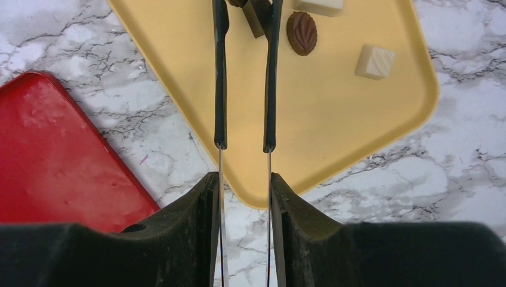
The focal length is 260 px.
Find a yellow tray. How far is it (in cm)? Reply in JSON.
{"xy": [346, 113], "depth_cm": 25.4}
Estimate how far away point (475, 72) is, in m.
0.26
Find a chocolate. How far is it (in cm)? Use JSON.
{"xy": [301, 25], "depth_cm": 21.4}
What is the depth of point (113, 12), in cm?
21.0
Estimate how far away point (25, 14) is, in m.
0.20
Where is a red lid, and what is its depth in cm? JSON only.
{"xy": [69, 182], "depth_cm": 24.2}
